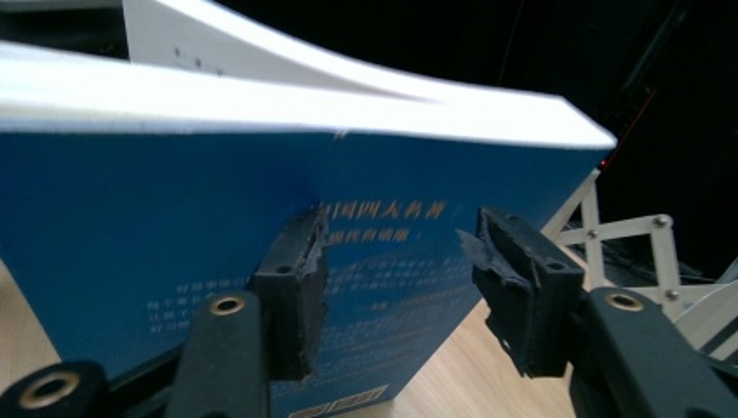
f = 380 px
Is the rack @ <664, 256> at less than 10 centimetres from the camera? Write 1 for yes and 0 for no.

0

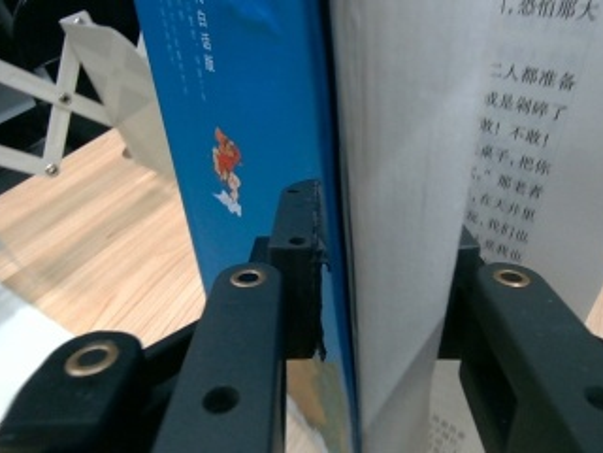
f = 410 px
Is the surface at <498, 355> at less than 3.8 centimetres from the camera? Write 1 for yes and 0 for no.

0

